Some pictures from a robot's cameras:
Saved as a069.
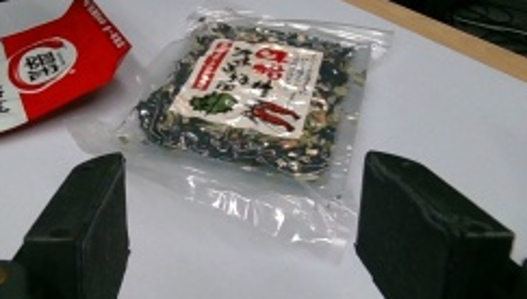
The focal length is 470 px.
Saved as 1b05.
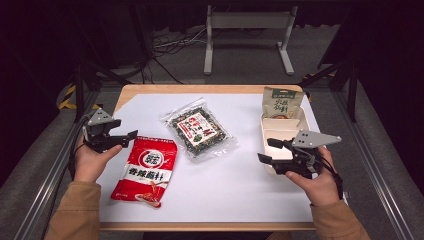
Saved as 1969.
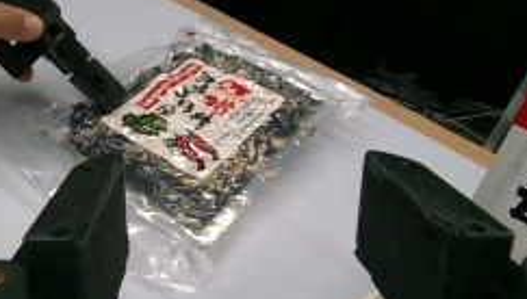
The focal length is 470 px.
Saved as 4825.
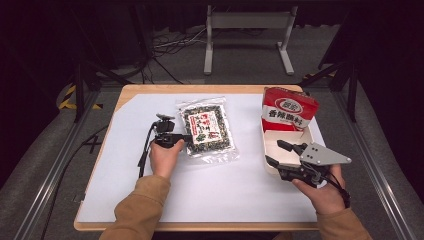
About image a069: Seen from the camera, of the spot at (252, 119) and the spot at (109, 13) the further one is the spot at (109, 13).
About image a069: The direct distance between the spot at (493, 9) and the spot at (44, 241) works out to 225 centimeters.
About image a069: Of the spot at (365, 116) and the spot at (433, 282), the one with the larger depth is the spot at (365, 116).
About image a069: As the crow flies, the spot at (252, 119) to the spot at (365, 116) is 10 centimeters.
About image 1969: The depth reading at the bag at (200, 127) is 36 centimeters.
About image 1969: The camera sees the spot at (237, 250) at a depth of 30 centimeters.
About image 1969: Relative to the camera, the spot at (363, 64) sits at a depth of 212 centimeters.
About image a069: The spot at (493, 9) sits 202 centimeters from the camera.
